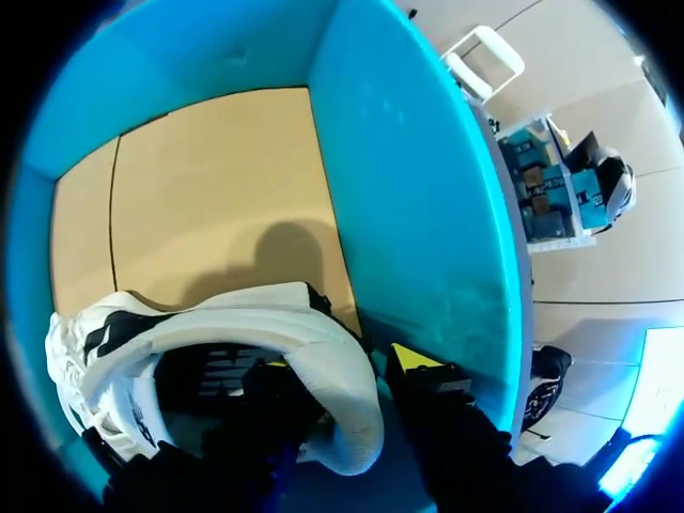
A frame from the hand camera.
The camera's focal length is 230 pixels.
Query: Work out how far the spot at pixel [337, 145] is from the camera's viewpoint. Report lengths in centimeters. Round it.
Result: around 15 cm
Query: Check which of the spot at pixel [528, 168] and the teal wall at [417, 192] is farther from the camera.
Result: the spot at pixel [528, 168]
Query: What's the as-the-crow-flies distance from the teal wall at [417, 192] to the spot at pixel [482, 333]? Report lengths in centimeters. Round it.
Result: around 6 cm
